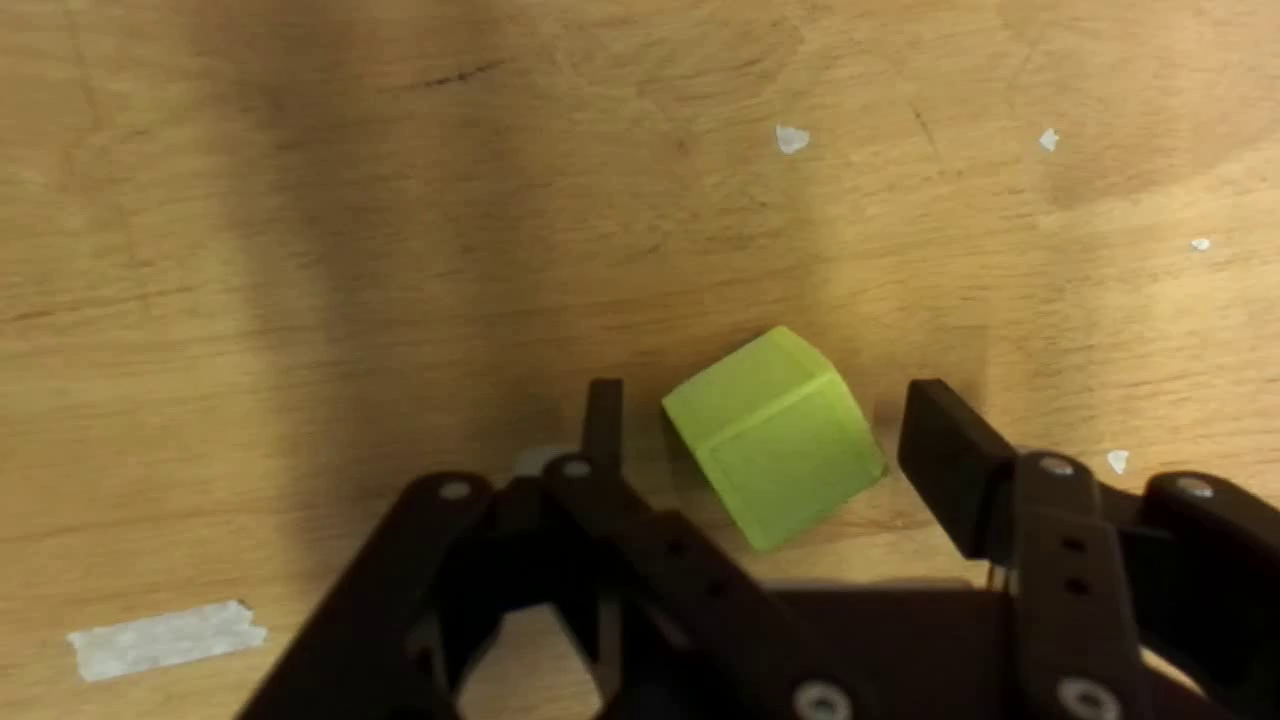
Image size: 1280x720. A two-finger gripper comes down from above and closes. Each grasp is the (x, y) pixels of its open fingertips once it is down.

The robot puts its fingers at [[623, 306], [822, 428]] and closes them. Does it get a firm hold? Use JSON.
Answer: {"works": false, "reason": "finger_hits_object"}

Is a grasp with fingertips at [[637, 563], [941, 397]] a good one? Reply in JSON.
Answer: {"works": true}

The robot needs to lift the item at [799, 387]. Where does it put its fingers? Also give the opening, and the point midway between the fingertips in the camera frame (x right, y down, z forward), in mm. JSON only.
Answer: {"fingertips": [[655, 488], [864, 358]], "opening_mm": 57, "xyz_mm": [27, 14, 170]}

